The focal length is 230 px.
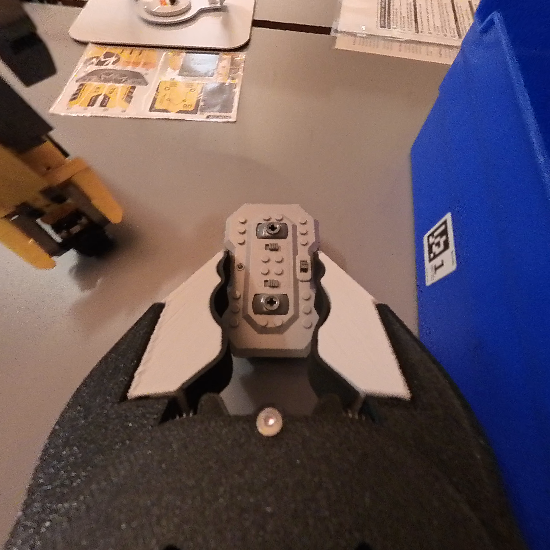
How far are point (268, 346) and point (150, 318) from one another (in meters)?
0.06

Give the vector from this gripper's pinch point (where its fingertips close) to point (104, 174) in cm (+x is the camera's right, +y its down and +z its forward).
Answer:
(-15.5, -7.7, 5.7)

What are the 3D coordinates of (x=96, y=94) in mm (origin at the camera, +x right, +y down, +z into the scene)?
(-193, -195, 250)

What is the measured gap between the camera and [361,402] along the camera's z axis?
0.06m

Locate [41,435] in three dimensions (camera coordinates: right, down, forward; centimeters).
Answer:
(-13.7, 9.4, 13.5)

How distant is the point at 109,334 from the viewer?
158 mm

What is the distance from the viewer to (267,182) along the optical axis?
211mm

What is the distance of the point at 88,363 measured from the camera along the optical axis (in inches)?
5.93

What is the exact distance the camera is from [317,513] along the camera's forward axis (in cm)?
4.0

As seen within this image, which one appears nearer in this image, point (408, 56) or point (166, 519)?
point (166, 519)

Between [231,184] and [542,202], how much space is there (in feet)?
0.64

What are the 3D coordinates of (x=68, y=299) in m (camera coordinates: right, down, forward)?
(-0.149, 0.017, 0.166)

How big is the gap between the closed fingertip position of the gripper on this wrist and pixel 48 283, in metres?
0.17

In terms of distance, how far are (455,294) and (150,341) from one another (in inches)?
5.92

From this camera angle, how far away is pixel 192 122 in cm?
23.9

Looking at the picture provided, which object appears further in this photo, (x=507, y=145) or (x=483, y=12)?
(x=483, y=12)

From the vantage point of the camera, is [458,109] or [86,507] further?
[458,109]

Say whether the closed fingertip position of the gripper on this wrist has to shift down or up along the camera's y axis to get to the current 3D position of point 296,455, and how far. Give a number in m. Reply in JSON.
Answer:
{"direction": "down", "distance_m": 0.051}

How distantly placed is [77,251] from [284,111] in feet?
0.78

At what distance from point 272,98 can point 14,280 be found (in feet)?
0.95

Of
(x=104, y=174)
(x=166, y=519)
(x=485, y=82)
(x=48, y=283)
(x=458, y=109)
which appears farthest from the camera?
(x=104, y=174)

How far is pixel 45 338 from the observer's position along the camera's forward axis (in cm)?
15.6

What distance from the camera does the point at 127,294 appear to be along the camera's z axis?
16.9 centimetres

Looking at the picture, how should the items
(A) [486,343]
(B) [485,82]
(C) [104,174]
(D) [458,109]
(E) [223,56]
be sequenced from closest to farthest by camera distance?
(A) [486,343], (B) [485,82], (D) [458,109], (C) [104,174], (E) [223,56]

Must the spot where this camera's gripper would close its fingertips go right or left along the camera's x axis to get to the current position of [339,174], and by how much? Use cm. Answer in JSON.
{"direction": "right", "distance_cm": 6.0}

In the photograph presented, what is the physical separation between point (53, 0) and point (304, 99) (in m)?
0.41

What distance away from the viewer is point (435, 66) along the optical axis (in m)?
0.29
